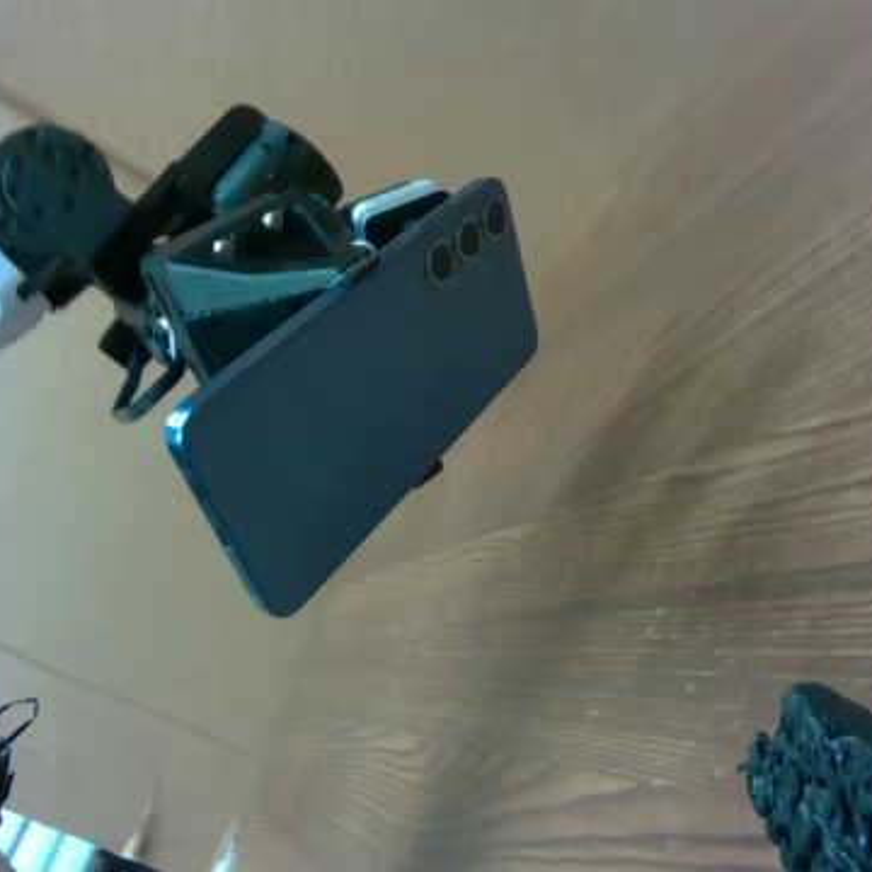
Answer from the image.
Tell me whether the phone sits left of the fingers. Yes or no? Yes
What's the distance to the phone from the camera position? It's roughly 22.9cm from the lens.
